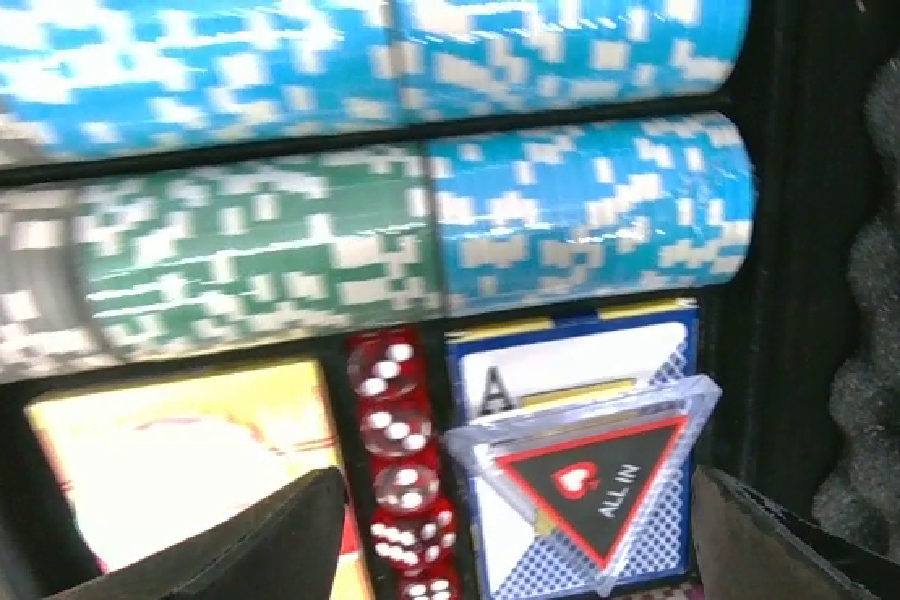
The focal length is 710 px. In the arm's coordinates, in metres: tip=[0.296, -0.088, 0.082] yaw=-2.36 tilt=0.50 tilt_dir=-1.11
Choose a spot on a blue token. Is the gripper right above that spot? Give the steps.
Blue token: pixel (138, 77)
Spot straight below the gripper: (490, 454)
Error right in the image ≈ -0.064 m
Error up in the image ≈ 0.086 m
Image right, in the arm's axes = (cos(yaw), sin(yaw)) = (cos(-2.36), sin(-2.36)) = (-0.710, -0.704)
Image up, in the arm's axes = (-sin(yaw), cos(yaw)) = (0.704, -0.710)
Move = error right × image right + error up × image up = -0.064 × (-0.710, -0.704) + 0.086 × (0.704, -0.710) = (0.106, -0.016) m
Target = tip + move = (0.296, -0.088) + (0.106, -0.016) = (0.402, -0.104) m
Length of the move = √(0.106² + (-0.016)²) = 0.107 m
Lined up (within 0.02 m)? 0.107 ≥ 0.02, so no
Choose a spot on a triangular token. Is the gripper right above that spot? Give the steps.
Triangular token: pixel (587, 477)
Spot straight below the gripper: (490, 454)
Error right in the image ≈ 0.025 m
Error up in the image ≈ -0.008 m
Image right, in the arm's axes = (cos(yaw), sin(yaw)) = (cos(-2.36), sin(-2.36)) = (-0.710, -0.704)
Image up, in the arm's axes = (-sin(yaw), cos(yaw)) = (0.704, -0.710)
Move = error right × image right + error up × image up = 0.025 × (-0.710, -0.704) + (-0.008) × (0.704, -0.710) = (-0.023, -0.012) m
Target = tip + move = (0.296, -0.088) + (-0.023, -0.012) = (0.273, -0.100) m
Length of the move = √((-0.023)² + (-0.012)²) = 0.026 m
Lined up (within 0.02 m)? 0.026 ≥ 0.02, so no
